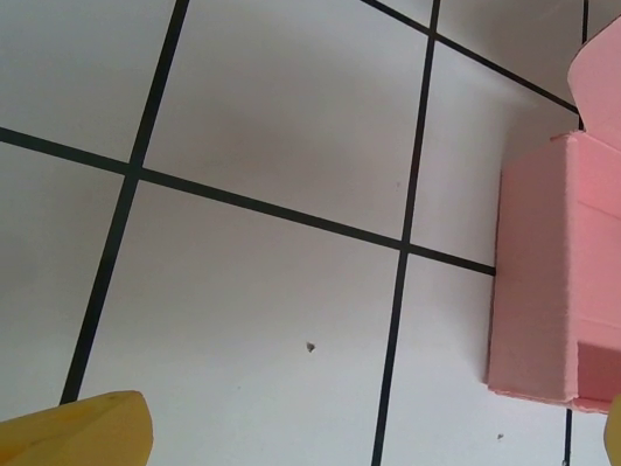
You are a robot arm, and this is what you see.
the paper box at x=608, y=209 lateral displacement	5 in right
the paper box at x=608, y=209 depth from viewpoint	9 in
